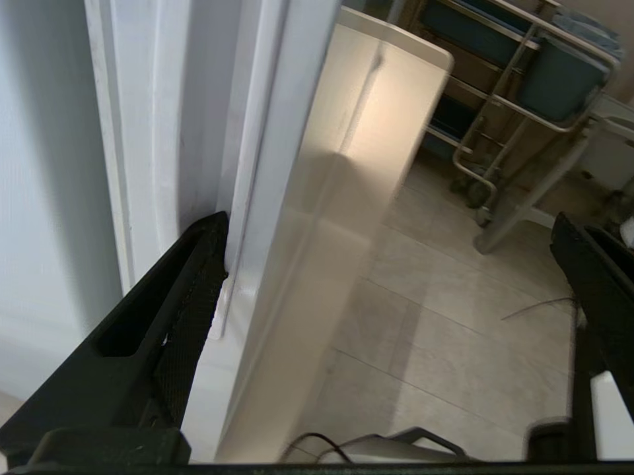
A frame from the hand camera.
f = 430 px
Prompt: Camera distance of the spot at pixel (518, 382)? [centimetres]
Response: 156.5 centimetres

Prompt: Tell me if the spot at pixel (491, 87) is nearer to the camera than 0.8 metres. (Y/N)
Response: N

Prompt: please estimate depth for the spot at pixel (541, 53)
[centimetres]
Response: 147.6 centimetres

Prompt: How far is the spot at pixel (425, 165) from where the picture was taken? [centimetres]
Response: 216.6 centimetres

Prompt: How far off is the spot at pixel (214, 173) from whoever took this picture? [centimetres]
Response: 12.6 centimetres

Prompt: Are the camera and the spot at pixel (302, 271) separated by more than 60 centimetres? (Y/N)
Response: N

